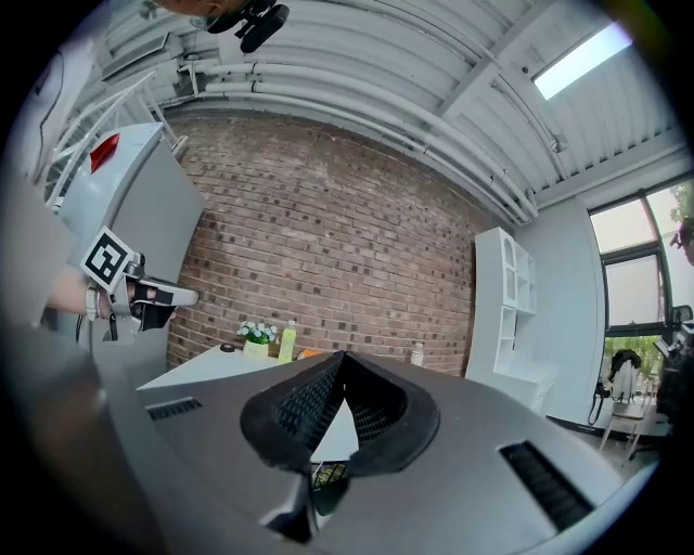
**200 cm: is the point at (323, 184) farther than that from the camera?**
no

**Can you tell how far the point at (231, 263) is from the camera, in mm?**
798 mm

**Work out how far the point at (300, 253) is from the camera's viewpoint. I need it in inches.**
36.0 in

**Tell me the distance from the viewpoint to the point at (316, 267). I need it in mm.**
927 mm

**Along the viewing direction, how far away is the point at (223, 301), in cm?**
75.9 cm

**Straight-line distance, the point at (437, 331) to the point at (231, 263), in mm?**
1432 mm

